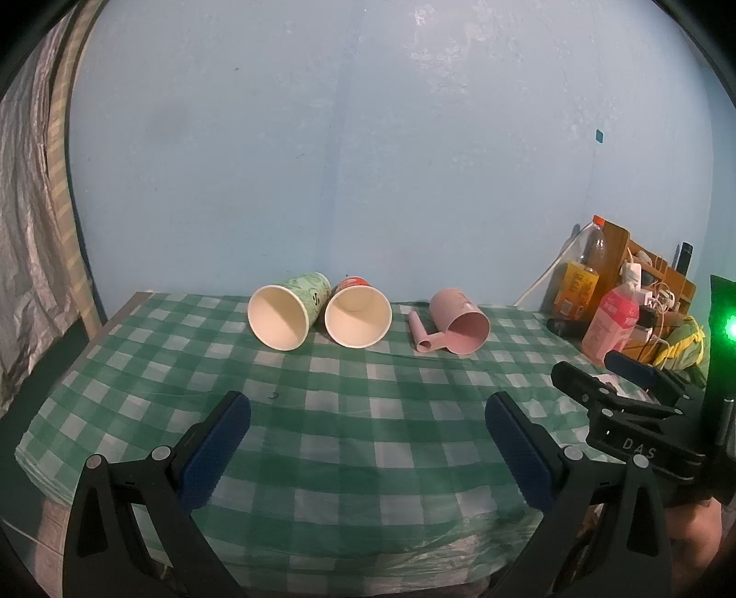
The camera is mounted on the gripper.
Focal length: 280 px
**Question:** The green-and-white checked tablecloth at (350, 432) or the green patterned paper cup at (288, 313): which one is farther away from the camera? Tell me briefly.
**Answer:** The green patterned paper cup is deeper.

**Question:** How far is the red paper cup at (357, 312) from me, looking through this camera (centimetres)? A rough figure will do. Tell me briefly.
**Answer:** The camera is 42 cm from the red paper cup at (357, 312).

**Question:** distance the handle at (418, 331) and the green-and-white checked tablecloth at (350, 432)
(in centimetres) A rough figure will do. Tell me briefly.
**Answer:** Roughly 20 cm in a straight line.

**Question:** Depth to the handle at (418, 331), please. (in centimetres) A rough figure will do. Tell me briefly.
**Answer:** Roughly 42 cm from the viewpoint.

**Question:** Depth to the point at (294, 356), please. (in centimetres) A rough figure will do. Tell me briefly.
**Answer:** 35 cm from the camera.

